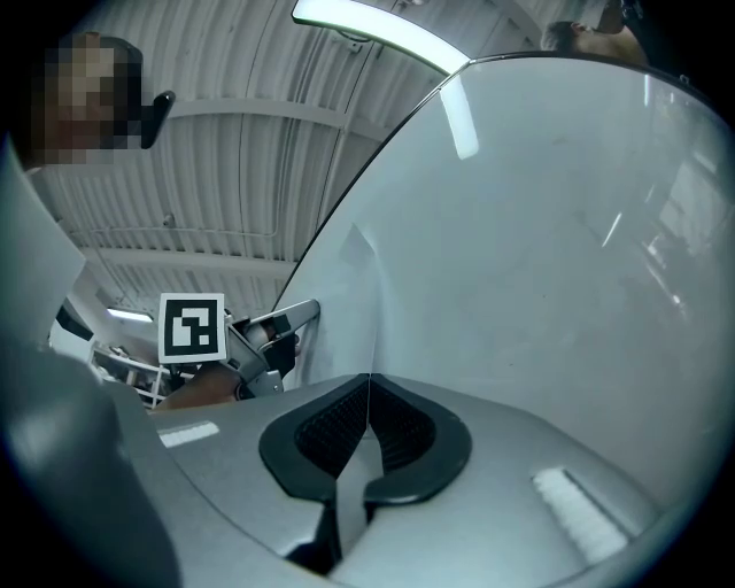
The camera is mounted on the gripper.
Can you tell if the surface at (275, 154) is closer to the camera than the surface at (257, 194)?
yes
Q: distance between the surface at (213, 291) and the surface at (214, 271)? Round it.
roughly 54 cm
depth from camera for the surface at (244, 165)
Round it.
About 102 cm from the camera.
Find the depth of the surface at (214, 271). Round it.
154 cm.
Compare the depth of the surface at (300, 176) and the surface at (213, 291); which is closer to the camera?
The surface at (300, 176), it seems.
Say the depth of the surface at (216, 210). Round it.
120 cm, roughly.
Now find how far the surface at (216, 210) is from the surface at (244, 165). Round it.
It's about 52 cm.
